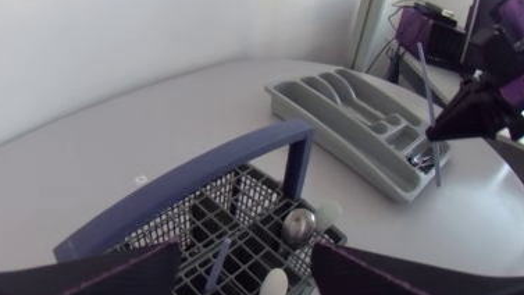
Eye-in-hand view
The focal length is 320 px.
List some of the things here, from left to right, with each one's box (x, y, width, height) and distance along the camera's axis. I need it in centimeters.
- purple utensil handle: [54, 120, 259, 142]; 14.8 cm
- gray cutlery tray: [265, 70, 170, 133]; 55.8 cm
- metal spoon: [281, 209, 35, 39]; 25.8 cm

